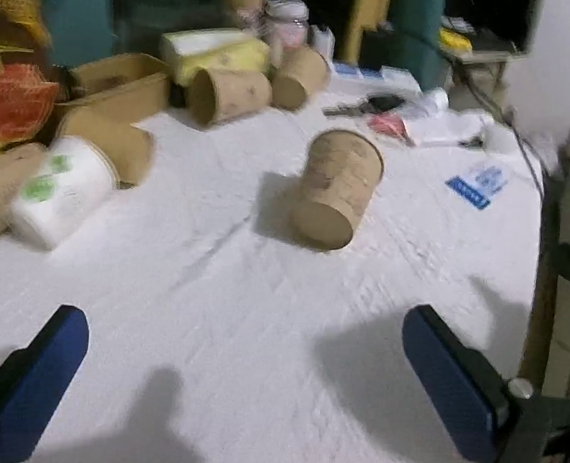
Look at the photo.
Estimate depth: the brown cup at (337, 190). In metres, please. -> Roughly 0.281m from the viewpoint.
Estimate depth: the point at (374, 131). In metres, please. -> Roughly 0.469m from the viewpoint.
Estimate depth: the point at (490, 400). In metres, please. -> Roughly 0.070m from the viewpoint.
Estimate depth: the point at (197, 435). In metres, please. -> Roughly 0.193m from the viewpoint.
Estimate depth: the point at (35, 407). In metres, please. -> Roughly 0.070m from the viewpoint.
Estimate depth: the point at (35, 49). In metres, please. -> Roughly 0.269m from the viewpoint.
